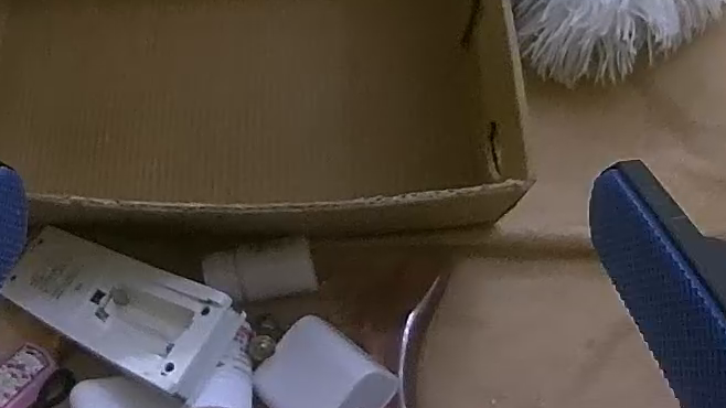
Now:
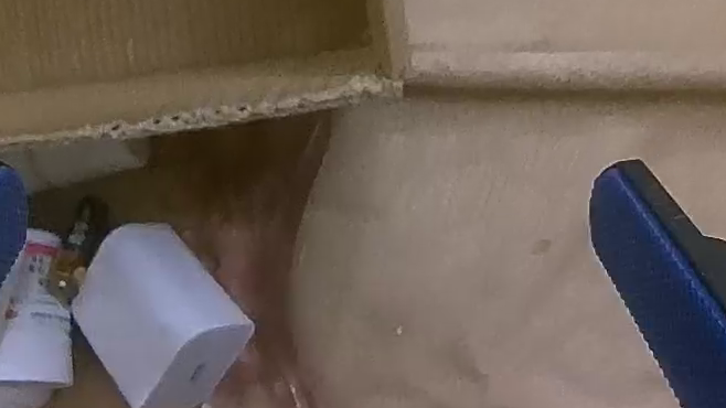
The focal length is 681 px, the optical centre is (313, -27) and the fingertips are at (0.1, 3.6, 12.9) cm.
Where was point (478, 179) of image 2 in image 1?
[547, 304]
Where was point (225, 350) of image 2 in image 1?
[379, 396]
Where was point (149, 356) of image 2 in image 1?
[319, 401]
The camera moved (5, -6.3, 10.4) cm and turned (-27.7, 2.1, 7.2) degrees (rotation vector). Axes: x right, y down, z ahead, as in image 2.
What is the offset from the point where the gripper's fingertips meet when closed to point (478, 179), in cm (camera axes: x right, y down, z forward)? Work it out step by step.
Match in image 1: (547, 304)
Lens distortion: too large to triangulate
Estimated depth ≈ 18.0 cm
Right of the camera ≈ 4.6 cm
Down from the camera ≈ 5.7 cm
Offset = (right, down, depth) - fingertips = (4.6, 5.7, 18.0) - (0.1, 3.6, 12.9) = (4.5, 2.1, 5.1) cm
Between the fingers? no
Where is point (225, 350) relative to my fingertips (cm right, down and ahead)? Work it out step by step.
Match in image 1: (379, 396)
Lens distortion: too large to triangulate
Estimated depth ≈ 15.7 cm
Right of the camera ≈ -2.3 cm
Down from the camera ≈ 9.8 cm
Offset = (right, down, depth) - fingertips = (-2.3, 9.8, 15.7) - (0.1, 3.6, 12.9) = (-2.4, 6.2, 2.8) cm
Between the fingers? no
